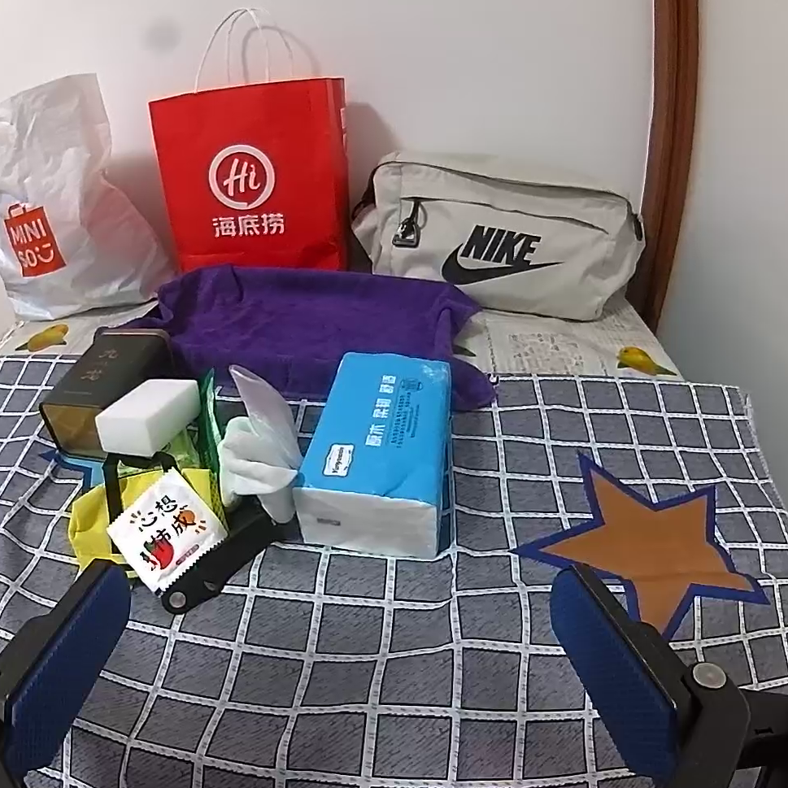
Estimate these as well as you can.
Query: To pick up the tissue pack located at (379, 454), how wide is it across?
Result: In reality, the tissue pack located at (379, 454) is 3.6 inches wide.
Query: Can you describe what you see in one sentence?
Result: Between my two gripper fingers I see a cloth-covered surface holding a blue pack, a white block, a dark box and other small items, with a purple cloth and three bags behind them against a wall.
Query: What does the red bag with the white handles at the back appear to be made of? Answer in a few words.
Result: Paper, by the look of it.
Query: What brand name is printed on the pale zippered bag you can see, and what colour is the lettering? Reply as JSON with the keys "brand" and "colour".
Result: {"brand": "NIKE", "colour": "black"}
